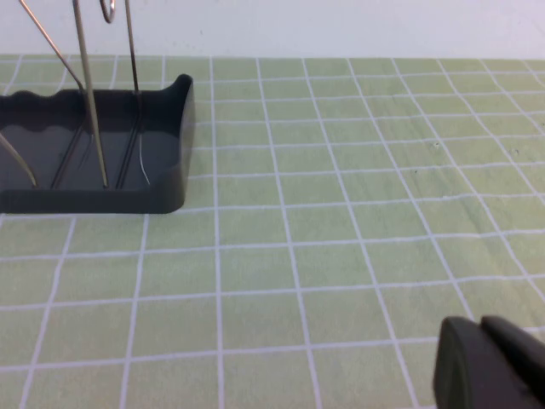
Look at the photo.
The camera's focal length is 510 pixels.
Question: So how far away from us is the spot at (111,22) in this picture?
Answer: 0.538 m

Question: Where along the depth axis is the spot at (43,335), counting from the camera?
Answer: 0.295 m

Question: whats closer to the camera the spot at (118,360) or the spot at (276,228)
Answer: the spot at (118,360)

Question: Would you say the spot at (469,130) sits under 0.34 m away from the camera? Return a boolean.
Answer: false

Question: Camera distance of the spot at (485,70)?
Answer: 0.594 m

